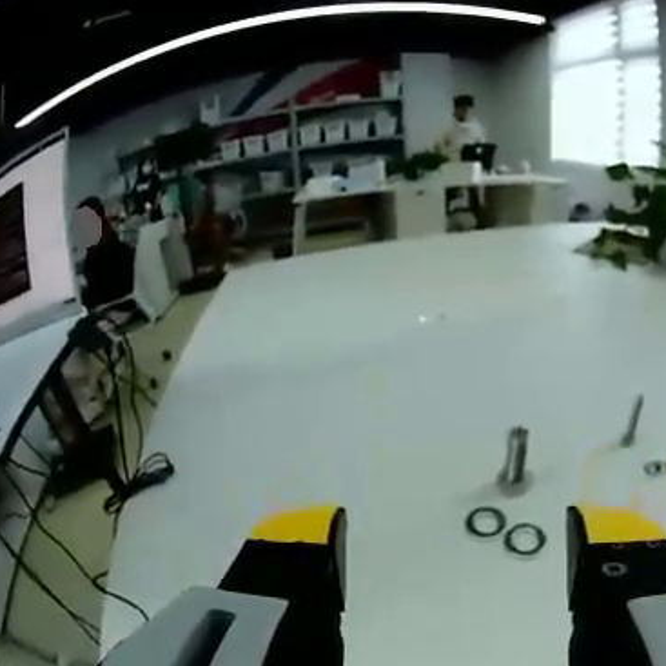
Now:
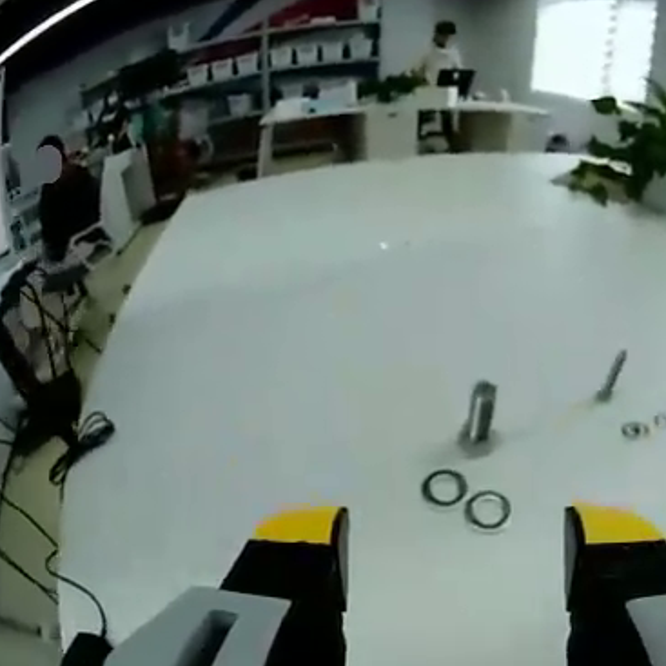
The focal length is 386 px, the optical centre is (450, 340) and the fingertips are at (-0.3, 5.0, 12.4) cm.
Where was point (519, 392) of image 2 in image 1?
[549, 441]
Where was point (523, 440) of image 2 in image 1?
[555, 480]
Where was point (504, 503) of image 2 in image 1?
[539, 534]
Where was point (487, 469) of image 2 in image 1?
[523, 505]
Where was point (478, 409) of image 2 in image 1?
[514, 451]
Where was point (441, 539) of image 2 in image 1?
[481, 568]
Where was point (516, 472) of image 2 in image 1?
[549, 507]
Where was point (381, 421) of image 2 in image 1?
[426, 468]
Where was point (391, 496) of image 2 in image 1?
[434, 530]
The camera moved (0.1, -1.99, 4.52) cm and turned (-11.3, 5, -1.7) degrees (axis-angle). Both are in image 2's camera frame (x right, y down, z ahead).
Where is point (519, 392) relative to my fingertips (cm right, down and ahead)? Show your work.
In image 1: (549, 441)
Lens distortion: too large to triangulate
Depth by eye ≈ 36.2 cm
Right of the camera ≈ 6.6 cm
Down from the camera ≈ 5.0 cm
From the fingertips = (right, down, depth) - fingertips = (6.6, 5.0, 36.2) - (-0.3, 5.0, 12.4) = (6.9, 0.0, 23.8) cm
Between the fingers? no
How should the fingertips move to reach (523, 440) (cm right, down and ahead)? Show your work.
In image 1: (555, 480)
Lens distortion: too large to triangulate
Depth by eye ≈ 32.0 cm
Right of the camera ≈ 6.3 cm
Down from the camera ≈ 8.5 cm
From the fingertips = (right, down, depth) - fingertips = (6.3, 8.5, 32.0) - (-0.3, 5.0, 12.4) = (6.6, 3.5, 19.6) cm
Between the fingers? no
